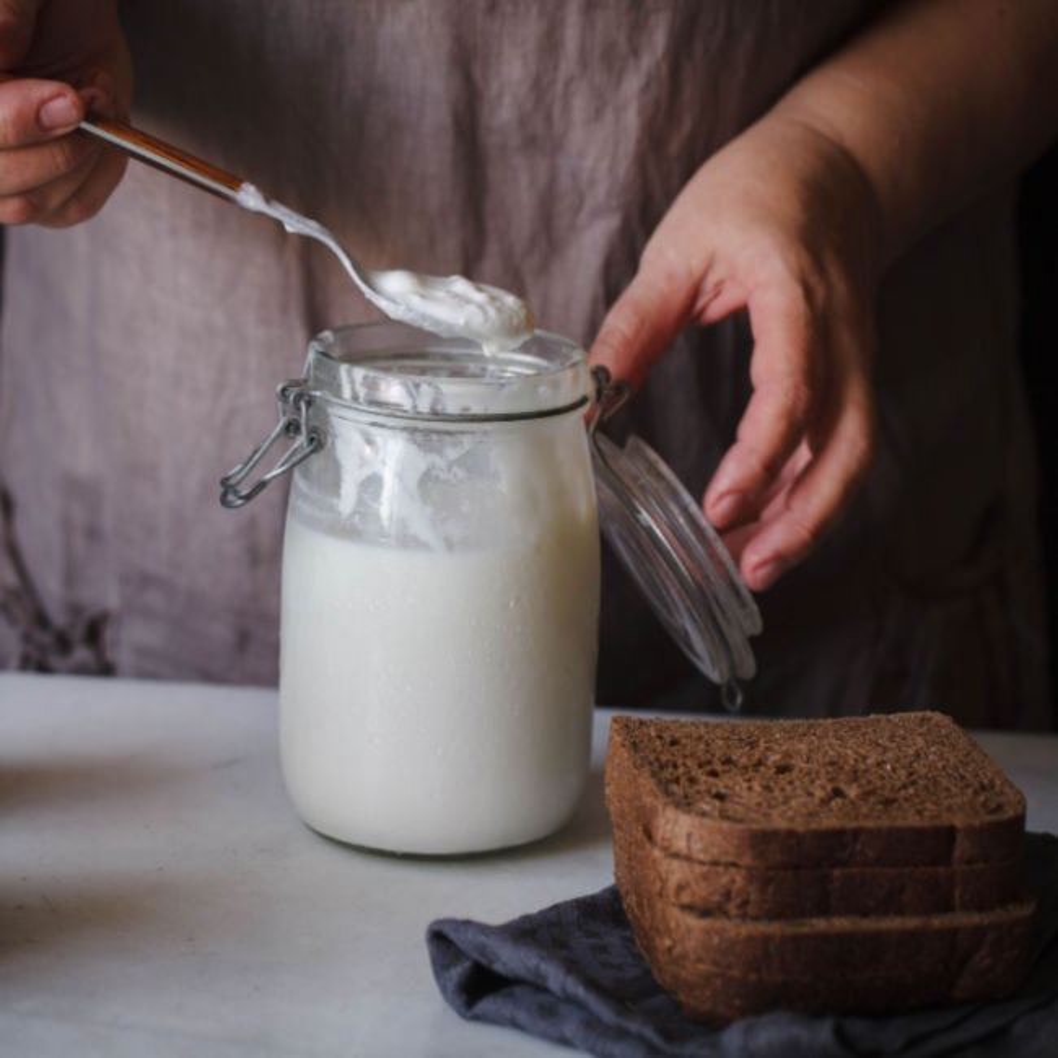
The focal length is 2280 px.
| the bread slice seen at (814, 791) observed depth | 26 in |
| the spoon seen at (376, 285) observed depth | 30 in |
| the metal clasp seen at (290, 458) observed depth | 29 in |
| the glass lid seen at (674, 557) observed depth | 30 in |
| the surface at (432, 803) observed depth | 29 in |
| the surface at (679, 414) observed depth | 37 in |
